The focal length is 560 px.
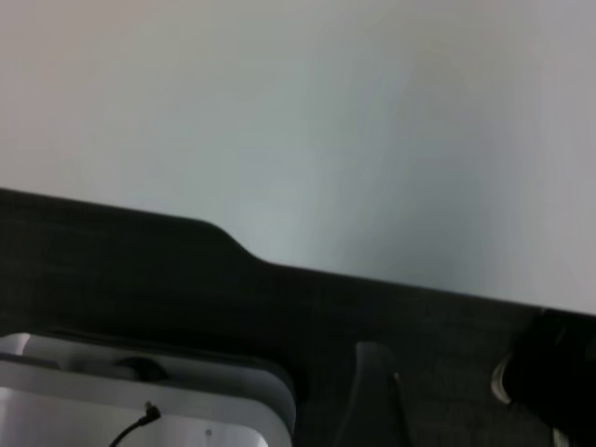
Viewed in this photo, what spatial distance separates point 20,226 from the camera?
1.208 m

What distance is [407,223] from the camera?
440 millimetres

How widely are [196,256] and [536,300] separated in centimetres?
84.4

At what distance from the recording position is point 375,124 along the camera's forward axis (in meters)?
0.444

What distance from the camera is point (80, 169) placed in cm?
44.8

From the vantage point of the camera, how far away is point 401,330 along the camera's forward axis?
1192mm

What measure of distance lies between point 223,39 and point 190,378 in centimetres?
63.8

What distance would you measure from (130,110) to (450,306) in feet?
2.969

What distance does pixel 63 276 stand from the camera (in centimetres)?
119.9

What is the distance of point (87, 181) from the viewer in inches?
17.61

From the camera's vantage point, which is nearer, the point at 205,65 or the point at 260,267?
the point at 205,65

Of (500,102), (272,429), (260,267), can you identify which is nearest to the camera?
(500,102)

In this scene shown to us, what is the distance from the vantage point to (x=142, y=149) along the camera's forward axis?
17.61 inches

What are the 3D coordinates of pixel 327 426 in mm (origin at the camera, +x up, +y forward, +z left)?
(-418, 1201, -72)

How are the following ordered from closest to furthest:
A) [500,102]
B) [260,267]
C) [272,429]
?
1. [500,102]
2. [272,429]
3. [260,267]

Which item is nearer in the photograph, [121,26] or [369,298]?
[121,26]

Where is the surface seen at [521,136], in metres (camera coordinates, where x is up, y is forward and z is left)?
(0.071, 0.442, -0.176)

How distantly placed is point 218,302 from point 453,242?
809 mm

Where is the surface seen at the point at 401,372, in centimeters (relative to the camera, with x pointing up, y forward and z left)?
(-30.5, 119.6, -22.9)

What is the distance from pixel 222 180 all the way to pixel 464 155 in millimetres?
189

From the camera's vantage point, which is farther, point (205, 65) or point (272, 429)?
point (272, 429)

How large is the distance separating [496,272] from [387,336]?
0.781 meters

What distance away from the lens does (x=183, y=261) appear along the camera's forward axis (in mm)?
1187
